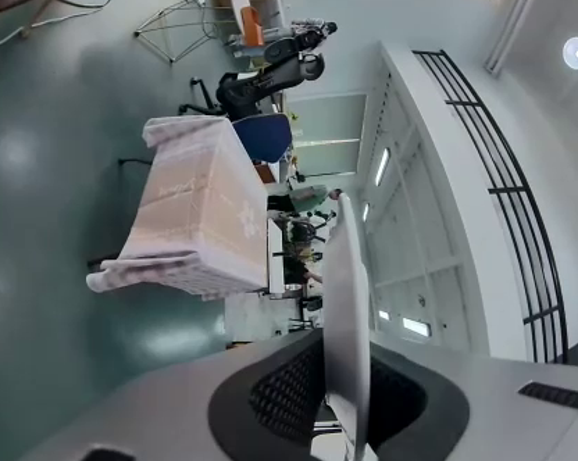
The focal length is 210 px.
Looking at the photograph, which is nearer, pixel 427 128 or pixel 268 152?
pixel 268 152

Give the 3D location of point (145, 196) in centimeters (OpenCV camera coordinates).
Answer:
(-56.9, -12.9, 76.3)

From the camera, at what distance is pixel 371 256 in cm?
600.3

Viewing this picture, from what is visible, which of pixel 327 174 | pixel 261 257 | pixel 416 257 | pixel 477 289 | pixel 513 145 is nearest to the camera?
pixel 261 257

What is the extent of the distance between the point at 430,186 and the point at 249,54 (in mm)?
3280

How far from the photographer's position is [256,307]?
3.214m

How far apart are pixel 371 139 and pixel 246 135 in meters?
4.654

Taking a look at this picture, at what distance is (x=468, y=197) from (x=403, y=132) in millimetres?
2117

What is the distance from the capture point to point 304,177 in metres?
6.553

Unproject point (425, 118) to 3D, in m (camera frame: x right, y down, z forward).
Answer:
(1.586, -1.357, 1.964)

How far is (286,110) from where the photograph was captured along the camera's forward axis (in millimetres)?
3875

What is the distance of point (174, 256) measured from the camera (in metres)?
0.603

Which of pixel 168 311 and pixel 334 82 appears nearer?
pixel 168 311

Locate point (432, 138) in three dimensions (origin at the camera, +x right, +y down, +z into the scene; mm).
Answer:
(1575, -1052, 1867)

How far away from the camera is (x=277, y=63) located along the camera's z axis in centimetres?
143.6

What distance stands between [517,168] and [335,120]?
397.3cm

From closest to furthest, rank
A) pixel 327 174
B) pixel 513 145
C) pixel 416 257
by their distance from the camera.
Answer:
pixel 513 145, pixel 416 257, pixel 327 174

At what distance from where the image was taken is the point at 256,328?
3086 millimetres

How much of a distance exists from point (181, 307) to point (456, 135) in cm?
315.7

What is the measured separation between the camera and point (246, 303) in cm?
287.0

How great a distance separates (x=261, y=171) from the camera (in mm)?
2357

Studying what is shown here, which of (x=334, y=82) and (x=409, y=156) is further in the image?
(x=334, y=82)

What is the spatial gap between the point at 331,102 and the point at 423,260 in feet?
12.491
